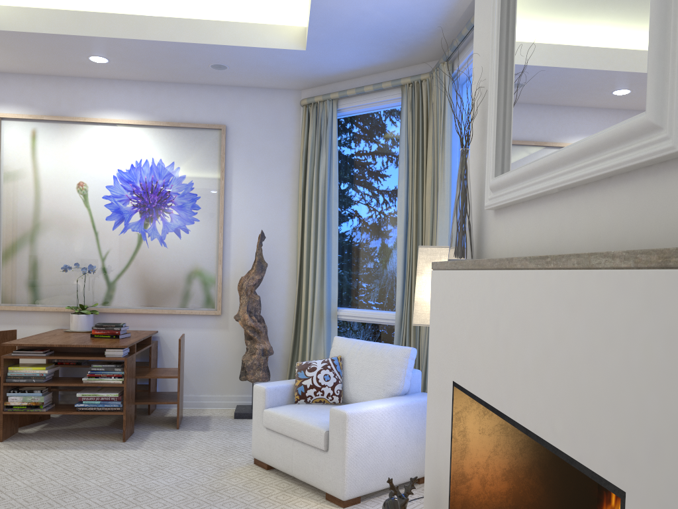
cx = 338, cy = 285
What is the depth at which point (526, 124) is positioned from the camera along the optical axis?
1.47 metres

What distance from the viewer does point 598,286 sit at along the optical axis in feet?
3.09

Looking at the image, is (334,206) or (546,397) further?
(334,206)

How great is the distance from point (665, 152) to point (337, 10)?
266 cm

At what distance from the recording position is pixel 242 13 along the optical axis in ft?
12.4

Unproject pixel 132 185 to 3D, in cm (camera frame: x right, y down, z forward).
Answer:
(-158, -77, 447)

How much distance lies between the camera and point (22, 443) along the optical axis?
3.54 meters

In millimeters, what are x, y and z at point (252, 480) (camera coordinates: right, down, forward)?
(-448, 1006, 3041)

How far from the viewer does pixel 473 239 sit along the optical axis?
1878 millimetres

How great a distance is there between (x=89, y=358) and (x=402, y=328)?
78.4 inches

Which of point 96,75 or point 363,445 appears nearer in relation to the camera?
point 363,445

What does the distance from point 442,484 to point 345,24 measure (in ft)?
8.58

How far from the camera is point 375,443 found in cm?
280

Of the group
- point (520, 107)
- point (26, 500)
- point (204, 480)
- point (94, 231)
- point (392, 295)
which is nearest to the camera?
point (520, 107)

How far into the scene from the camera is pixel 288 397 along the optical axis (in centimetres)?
329

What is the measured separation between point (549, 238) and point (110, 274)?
383 centimetres

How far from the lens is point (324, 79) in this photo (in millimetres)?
4310

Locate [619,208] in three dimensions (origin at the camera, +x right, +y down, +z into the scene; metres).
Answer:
(0.51, -0.14, 1.07)

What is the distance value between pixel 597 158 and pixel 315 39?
112 inches

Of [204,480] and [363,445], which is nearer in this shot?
[363,445]

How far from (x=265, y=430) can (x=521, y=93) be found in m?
2.29

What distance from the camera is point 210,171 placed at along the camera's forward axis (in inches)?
178

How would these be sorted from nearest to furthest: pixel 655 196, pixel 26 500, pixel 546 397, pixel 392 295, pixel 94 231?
pixel 655 196
pixel 546 397
pixel 26 500
pixel 392 295
pixel 94 231
